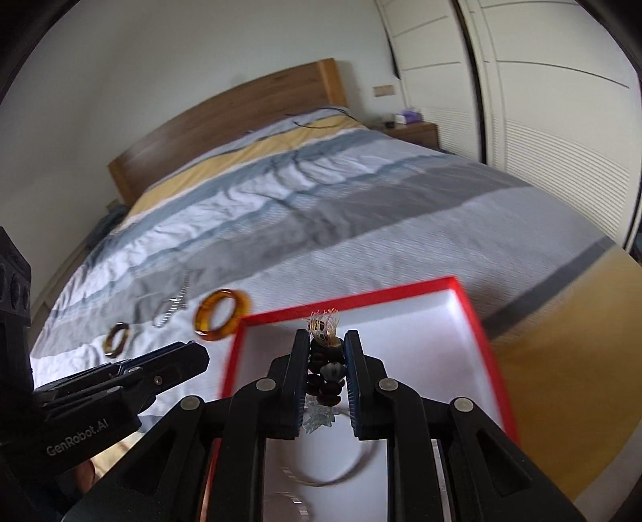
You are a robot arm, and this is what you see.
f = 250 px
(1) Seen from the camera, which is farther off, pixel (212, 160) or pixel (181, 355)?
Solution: pixel (212, 160)
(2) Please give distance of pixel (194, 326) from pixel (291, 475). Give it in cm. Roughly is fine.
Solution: 22
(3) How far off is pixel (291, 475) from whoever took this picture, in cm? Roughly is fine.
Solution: 14
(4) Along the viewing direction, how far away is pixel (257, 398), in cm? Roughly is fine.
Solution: 7
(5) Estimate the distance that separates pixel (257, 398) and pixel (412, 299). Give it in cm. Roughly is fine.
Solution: 17
